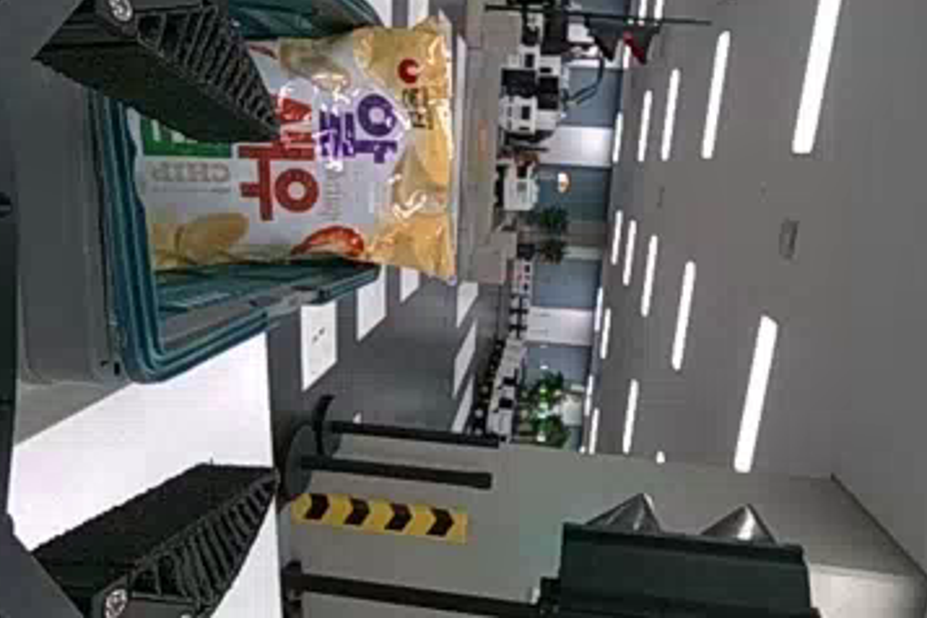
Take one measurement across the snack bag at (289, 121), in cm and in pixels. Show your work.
Real span ~ 14.6 cm
Edges: (286, 40), (295, 258)
Apparent span = sqrt((295 - 286)**2 + (258 - 40)**2) = 218 px
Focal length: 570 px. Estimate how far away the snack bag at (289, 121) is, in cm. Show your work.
Depth = focal length * real span / apparent span = 570 * 14.6 / 218 = 38.2 cm
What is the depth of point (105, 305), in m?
0.19
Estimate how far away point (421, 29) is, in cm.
39.9
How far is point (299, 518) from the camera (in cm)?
251.4
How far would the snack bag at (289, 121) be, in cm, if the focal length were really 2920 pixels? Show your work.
Depth = focal length * real span / apparent span = 2920 * 14.6 / 218 = 195.6 cm
